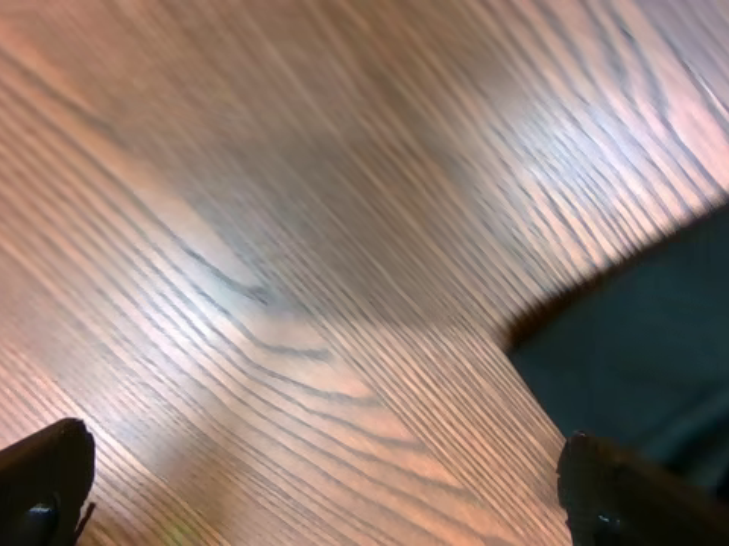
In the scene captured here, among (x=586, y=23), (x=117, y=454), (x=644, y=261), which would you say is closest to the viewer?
(x=586, y=23)

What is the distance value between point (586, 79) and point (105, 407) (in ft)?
0.815

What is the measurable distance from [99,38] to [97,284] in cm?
10.1

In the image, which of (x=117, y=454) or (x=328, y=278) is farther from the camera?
(x=117, y=454)

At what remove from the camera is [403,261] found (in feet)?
0.644

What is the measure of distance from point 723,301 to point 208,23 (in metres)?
0.213

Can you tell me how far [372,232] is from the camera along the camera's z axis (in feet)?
0.634

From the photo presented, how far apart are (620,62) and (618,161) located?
0.032 metres

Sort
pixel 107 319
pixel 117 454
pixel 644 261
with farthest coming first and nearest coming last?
pixel 117 454
pixel 107 319
pixel 644 261

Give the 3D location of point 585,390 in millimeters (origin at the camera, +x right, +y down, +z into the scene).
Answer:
(89, 48, 206)

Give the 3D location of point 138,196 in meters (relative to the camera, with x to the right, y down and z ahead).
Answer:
(-0.092, -0.031, 0.195)

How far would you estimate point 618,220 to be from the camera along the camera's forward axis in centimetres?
18.5

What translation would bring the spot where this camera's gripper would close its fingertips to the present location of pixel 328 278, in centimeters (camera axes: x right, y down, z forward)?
(-0.7, -3.2, 10.6)

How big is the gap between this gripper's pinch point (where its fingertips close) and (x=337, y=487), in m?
0.160

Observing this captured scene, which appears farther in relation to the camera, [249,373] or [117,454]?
[117,454]

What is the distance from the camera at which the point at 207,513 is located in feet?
0.824

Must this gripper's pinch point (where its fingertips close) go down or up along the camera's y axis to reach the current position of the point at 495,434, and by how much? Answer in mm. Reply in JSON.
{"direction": "down", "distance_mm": 37}

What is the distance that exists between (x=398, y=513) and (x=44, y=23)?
259 millimetres

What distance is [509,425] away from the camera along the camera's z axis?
21.8 cm

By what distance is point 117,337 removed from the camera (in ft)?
0.718

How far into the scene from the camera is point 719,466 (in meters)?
0.212

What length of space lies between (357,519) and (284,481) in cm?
4.1

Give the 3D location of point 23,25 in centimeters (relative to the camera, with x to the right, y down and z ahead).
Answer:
(-12.8, -9.4, 17.5)

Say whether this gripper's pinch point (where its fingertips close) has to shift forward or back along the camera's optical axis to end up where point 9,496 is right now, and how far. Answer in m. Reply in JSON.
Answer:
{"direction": "back", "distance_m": 0.027}

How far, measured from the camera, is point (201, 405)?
0.748 ft

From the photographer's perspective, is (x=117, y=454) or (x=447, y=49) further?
(x=117, y=454)

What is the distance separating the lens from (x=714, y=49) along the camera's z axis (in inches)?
6.48
